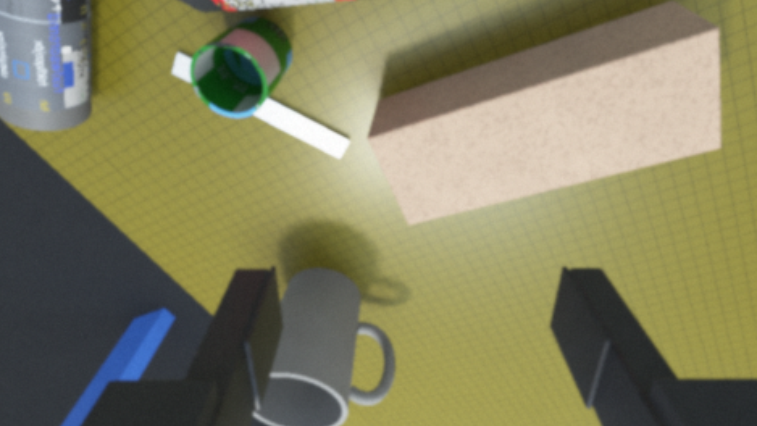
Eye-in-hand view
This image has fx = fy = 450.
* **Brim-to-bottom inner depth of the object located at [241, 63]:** 51 millimeters
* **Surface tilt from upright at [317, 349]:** 3 deg
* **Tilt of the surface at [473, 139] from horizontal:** 0 deg
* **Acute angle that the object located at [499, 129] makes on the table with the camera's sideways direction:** 23 deg
